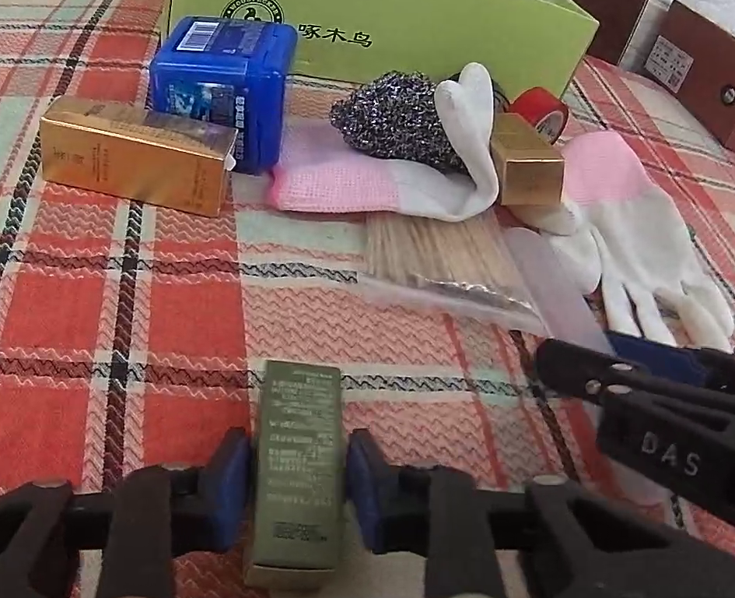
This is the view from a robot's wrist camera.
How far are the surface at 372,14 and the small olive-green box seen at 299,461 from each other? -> roughly 27.0 cm
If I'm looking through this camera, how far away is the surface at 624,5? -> 56.9 cm, roughly.
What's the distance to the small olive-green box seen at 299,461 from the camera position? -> 13.5 cm from the camera.
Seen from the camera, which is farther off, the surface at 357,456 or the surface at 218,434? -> Probably the surface at 218,434.
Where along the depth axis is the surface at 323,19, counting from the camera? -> About 30.6 cm.
